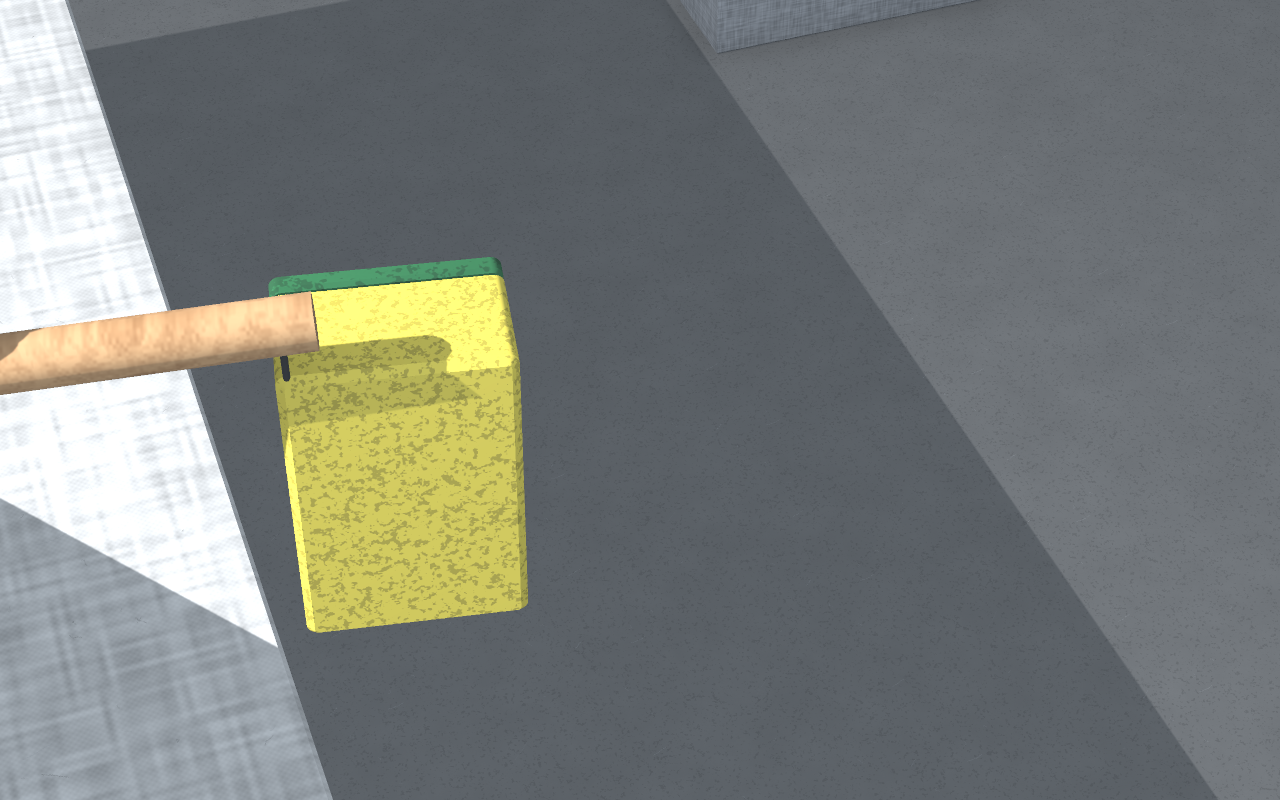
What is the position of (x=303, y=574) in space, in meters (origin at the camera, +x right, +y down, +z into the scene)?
(-0.083, 0.043, 0.565)

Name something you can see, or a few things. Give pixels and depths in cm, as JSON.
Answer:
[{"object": "sponge", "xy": [406, 446], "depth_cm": 54.0}]

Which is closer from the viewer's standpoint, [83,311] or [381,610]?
[381,610]

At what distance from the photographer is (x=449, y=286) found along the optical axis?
547 millimetres

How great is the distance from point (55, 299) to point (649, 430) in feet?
3.507

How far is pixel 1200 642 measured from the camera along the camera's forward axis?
1.951 metres

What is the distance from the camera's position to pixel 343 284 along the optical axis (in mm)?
548

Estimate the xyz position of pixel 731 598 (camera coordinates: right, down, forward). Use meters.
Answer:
(0.080, 0.173, 1.988)

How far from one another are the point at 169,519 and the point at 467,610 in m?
0.459

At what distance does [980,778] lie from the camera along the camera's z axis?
1.842m

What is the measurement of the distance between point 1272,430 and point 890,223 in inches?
18.16

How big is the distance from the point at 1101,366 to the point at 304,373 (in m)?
1.773

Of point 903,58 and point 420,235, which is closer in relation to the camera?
point 420,235

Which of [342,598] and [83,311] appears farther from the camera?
[83,311]

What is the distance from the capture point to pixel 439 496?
0.553 metres

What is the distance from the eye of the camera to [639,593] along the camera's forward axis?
1.992 metres

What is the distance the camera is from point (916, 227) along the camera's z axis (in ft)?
7.804

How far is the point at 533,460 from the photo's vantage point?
6.944 feet
